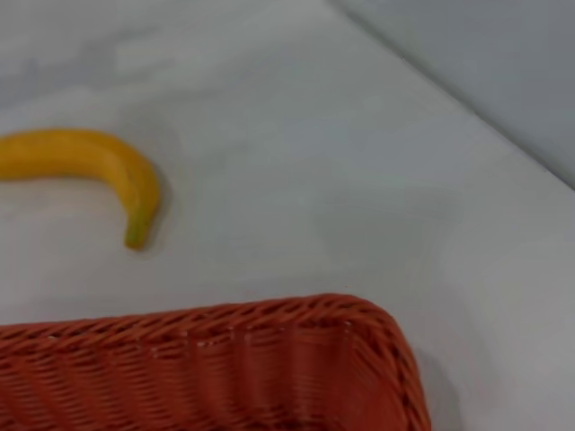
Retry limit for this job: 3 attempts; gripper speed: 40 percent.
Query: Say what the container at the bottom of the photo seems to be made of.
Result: Woven wicker or wicker-like plastic
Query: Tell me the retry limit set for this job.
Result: The retry limit is 3 attempts.
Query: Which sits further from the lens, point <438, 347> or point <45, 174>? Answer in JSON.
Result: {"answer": "point <45, 174>"}
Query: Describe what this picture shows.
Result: A yellow banana lies on a pale surface near the rim of a reddish-orange woven basket.
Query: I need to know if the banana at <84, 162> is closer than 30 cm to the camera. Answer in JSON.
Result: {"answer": false}
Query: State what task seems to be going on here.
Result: It looks like a banana is being put into or taken out of a basket.
